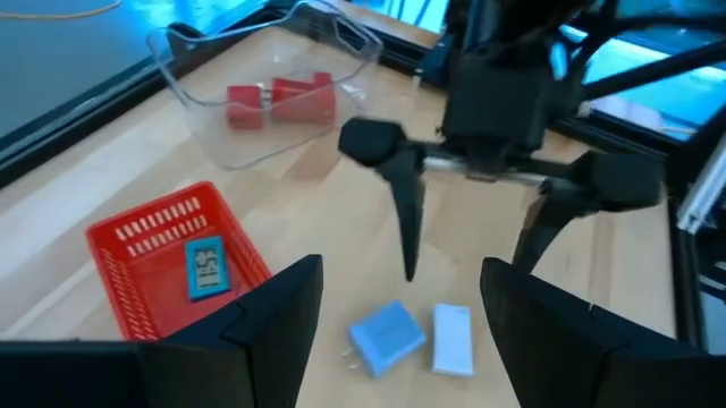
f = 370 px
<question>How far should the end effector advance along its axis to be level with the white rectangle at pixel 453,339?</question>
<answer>Approximately 7.1 inches.</answer>
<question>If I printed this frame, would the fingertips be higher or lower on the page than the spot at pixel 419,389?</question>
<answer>The fingertips are higher in the frame.</answer>
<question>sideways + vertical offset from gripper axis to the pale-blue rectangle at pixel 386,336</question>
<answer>You'd move 0.3 inches right and 6.3 inches down.</answer>
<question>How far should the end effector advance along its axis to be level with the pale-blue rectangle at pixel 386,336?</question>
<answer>Approximately 6.6 inches.</answer>
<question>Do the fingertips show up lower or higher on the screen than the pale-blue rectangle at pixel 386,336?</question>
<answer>In the image, the fingertips appear higher than the pale-blue rectangle at pixel 386,336.</answer>
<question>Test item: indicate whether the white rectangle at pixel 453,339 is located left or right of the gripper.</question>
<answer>Right, no doubt.</answer>
